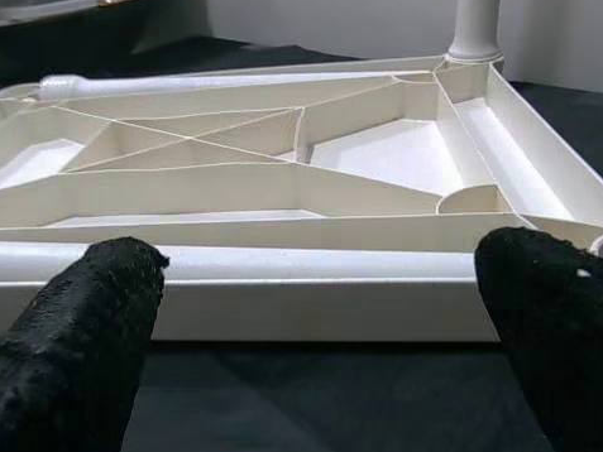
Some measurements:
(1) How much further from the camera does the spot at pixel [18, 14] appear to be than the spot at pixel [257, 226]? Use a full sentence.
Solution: The front-to-back separation from the spot at pixel [257, 226] back to the spot at pixel [18, 14] is 0.425m.
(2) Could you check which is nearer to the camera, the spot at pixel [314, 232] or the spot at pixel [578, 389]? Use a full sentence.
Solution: Between the spot at pixel [314, 232] and the spot at pixel [578, 389], the lens is nearest to the spot at pixel [578, 389].
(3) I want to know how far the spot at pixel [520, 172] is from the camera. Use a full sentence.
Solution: Measured from the camera, the spot at pixel [520, 172] is 0.310m away.
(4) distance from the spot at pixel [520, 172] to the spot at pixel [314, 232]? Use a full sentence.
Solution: The direct distance between the spot at pixel [520, 172] and the spot at pixel [314, 232] works out to 0.158m.
